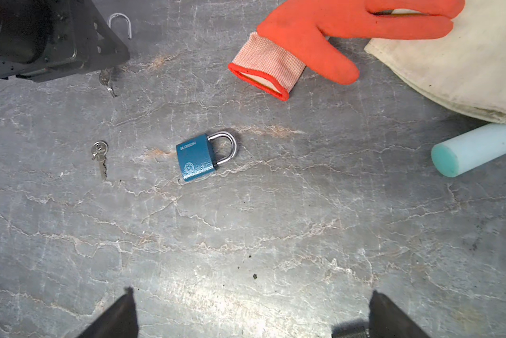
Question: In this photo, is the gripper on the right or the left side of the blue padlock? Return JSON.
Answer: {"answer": "right"}

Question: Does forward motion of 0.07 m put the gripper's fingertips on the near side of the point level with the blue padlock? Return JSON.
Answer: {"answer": true}

